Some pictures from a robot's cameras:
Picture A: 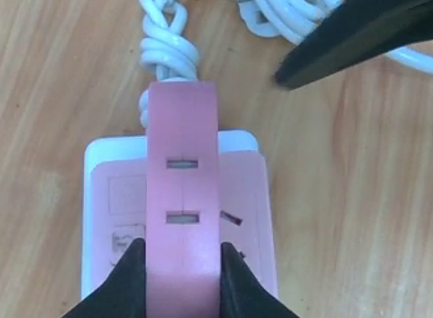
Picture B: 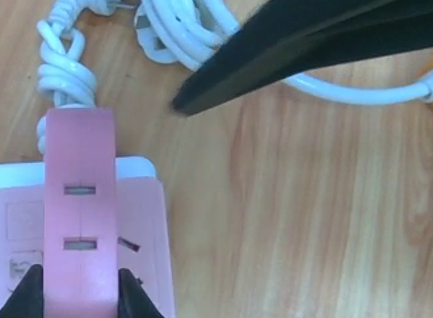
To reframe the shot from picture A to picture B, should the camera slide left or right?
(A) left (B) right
(B)
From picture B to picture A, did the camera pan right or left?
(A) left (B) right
(A)
